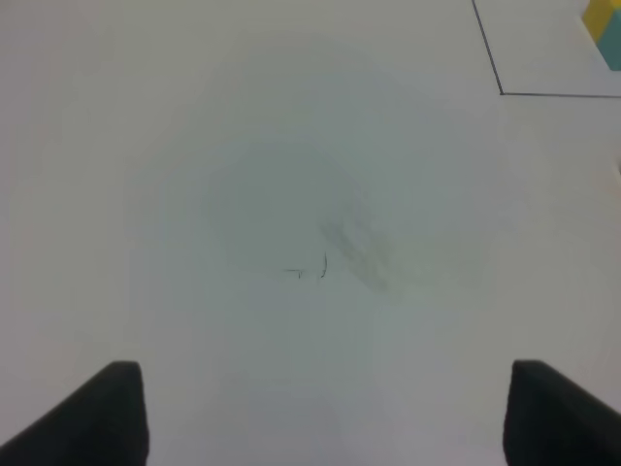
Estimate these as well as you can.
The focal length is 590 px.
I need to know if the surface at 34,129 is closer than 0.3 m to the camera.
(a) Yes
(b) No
b
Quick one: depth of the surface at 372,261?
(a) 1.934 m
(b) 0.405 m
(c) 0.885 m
b
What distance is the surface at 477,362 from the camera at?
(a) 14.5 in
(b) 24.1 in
a
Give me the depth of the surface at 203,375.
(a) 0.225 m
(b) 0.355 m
b
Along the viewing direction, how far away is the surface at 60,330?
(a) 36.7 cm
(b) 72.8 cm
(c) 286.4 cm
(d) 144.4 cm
a
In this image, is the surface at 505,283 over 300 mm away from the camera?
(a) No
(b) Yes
b
